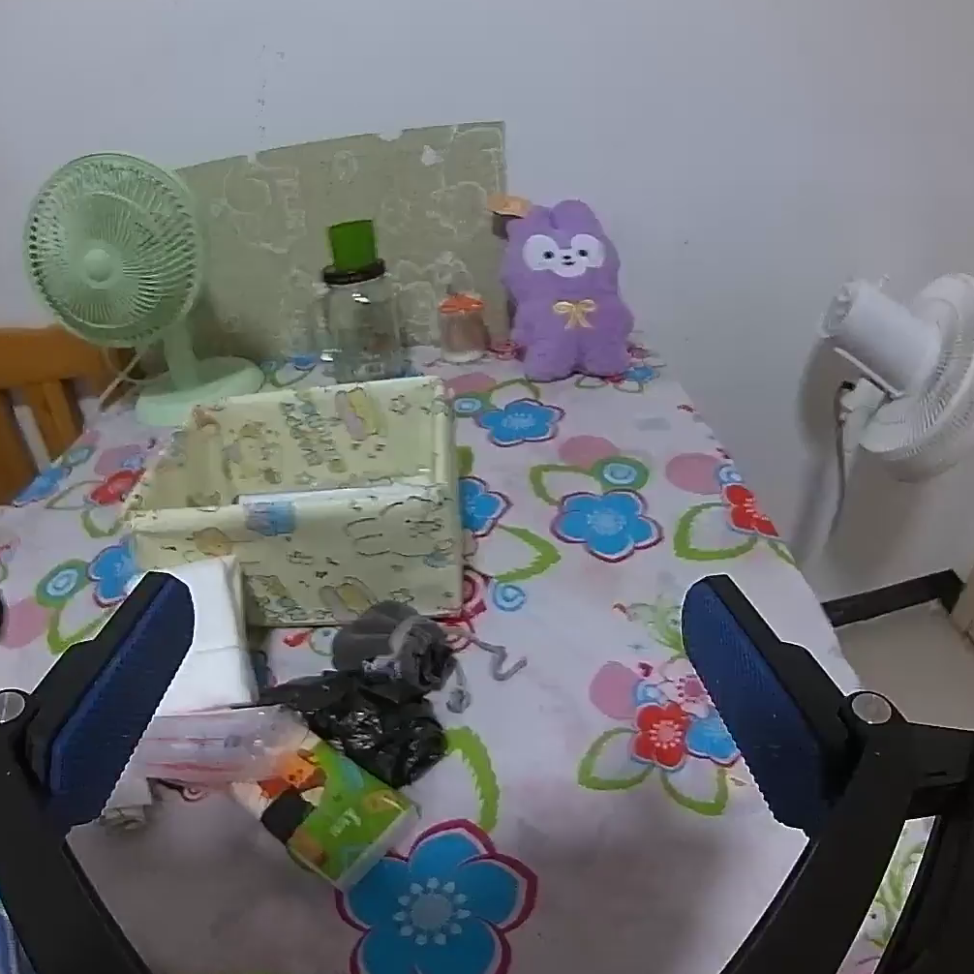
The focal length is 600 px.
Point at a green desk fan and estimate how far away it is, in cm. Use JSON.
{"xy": [114, 242], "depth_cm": 51.0}
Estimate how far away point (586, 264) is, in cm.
63.3
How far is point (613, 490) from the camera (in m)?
0.449
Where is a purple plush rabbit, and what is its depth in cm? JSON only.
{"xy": [562, 259], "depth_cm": 63.7}
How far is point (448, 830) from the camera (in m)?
0.223
